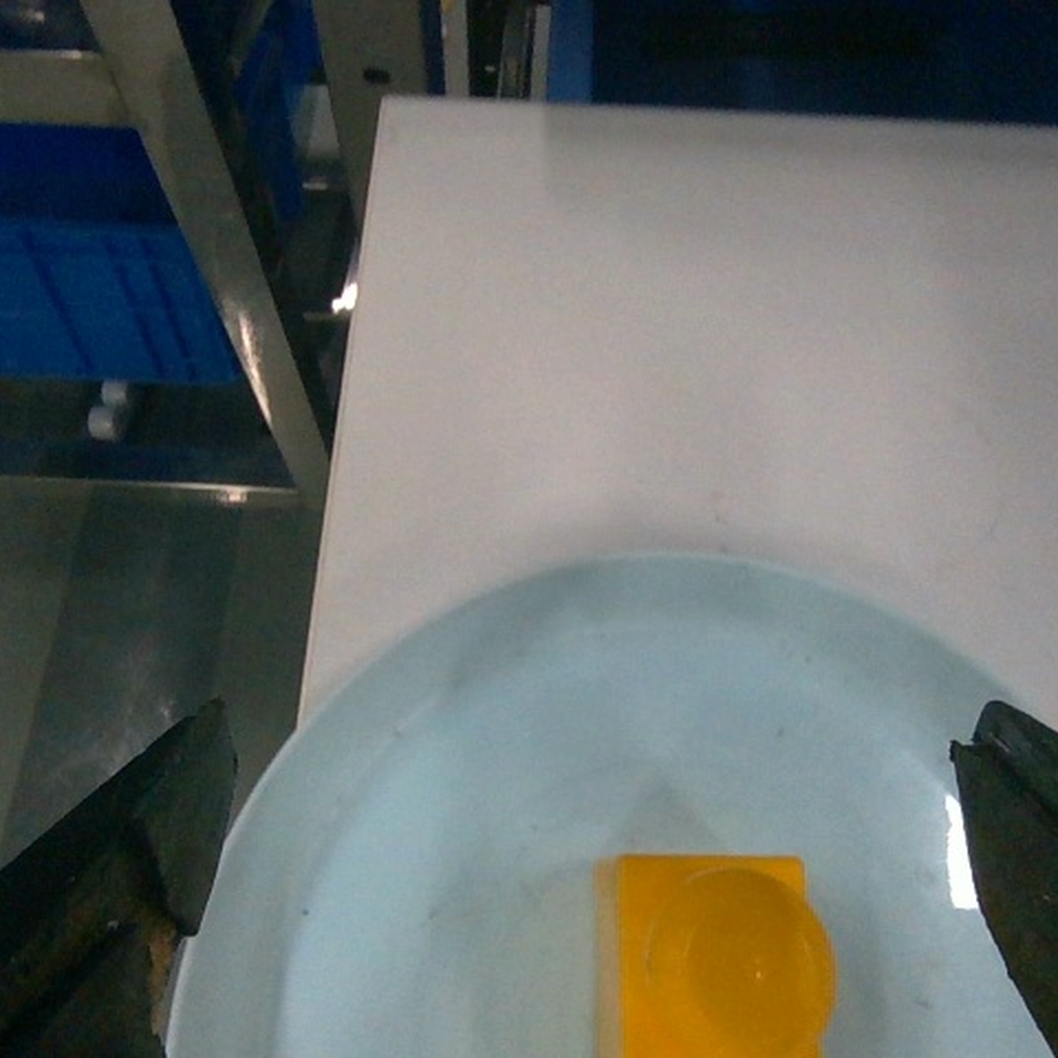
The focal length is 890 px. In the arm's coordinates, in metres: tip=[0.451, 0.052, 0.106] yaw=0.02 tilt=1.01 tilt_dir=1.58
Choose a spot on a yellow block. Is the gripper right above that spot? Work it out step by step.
Yellow block: pixel (713, 946)
Going straight down, the gripper lands at: (557, 858)
Offset right in the picture ≈ 0.018 m
Offset up in the picture ≈ -0.019 m
Picture right, in the arm's axes = (cos(yaw), sin(yaw)) = (cos(0.02), sin(0.02)) = (1.000, 0.020)
Picture up, in the arm's axes = (-sin(yaw), cos(yaw)) = (-0.020, 1.000)
Move = offset right × picture right + offset up × picture up = 0.018 × (1.000, 0.020) + (-0.019) × (-0.020, 1.000) = (0.018, -0.019) m
New position = tip + move = (0.451, 0.052) + (0.018, -0.019) = (0.469, 0.033) m
Length of the move = √(0.018² + (-0.019)²) = 0.026 m
Lined up (within 0.02 m)? 0.026 ≥ 0.02, so no
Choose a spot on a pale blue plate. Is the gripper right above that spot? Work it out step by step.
Pale blue plate: pixel (668, 704)
Going straight down, the gripper lands at: (557, 858)
Offset right in the picture ≈ 0.025 m
Offset up in the picture ≈ 0.031 m
Picture right, in the arm's axes = (cos(yaw), sin(yaw)) = (cos(0.02), sin(0.02)) = (1.000, 0.020)
Picture up, in the arm's axes = (-sin(yaw), cos(yaw)) = (-0.020, 1.000)
Move = offset right × picture right + offset up × picture up = 0.025 × (1.000, 0.020) + 0.031 × (-0.020, 1.000) = (0.024, 0.032) m
New position = tip + move = (0.451, 0.052) + (0.024, 0.032) = (0.475, 0.084) m
Length of the move = √(0.024² + 0.032²) = 0.040 m
Lined up (within 0.02 m)? 0.040 ≥ 0.02, so no
